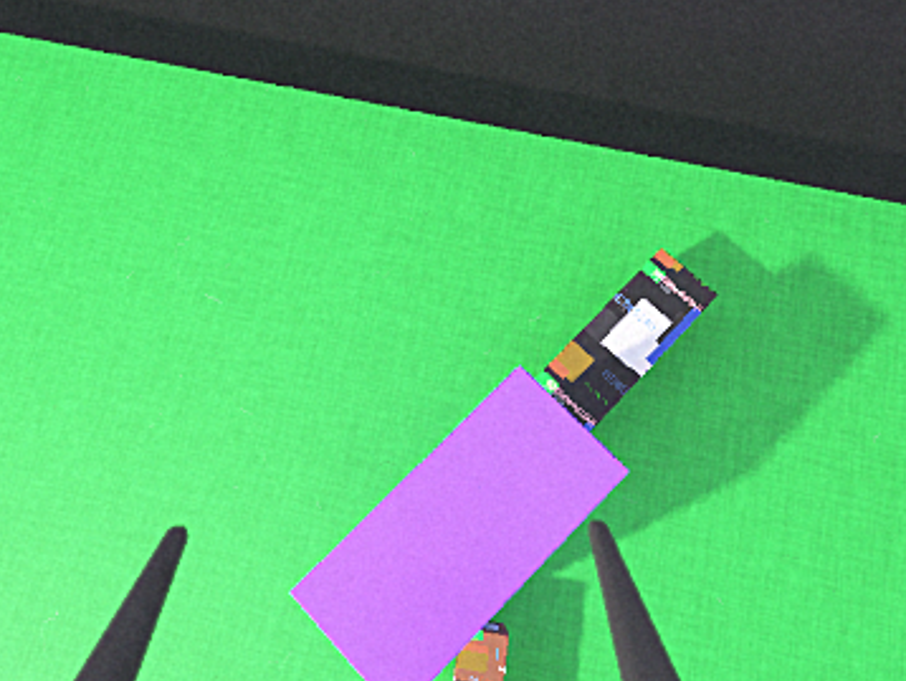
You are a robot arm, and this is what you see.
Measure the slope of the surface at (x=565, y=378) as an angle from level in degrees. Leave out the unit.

0

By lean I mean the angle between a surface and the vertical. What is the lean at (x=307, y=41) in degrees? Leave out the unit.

0

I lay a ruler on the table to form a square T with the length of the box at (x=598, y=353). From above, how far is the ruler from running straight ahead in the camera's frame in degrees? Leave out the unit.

46

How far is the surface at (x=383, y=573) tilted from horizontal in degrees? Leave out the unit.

0

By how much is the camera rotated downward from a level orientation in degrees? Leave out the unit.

76

